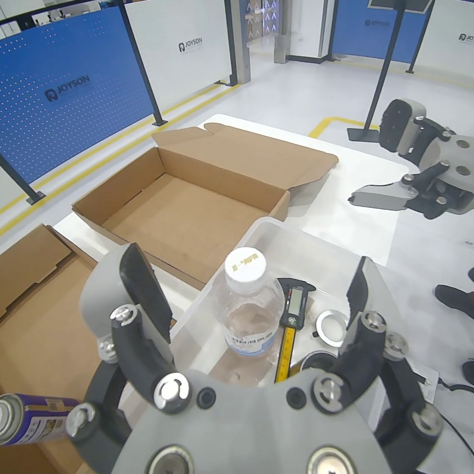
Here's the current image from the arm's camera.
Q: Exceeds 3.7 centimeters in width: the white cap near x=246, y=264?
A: No.
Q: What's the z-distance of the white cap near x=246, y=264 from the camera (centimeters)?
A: 14.8 centimeters.
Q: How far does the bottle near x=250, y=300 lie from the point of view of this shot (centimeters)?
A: 16.5 centimeters.
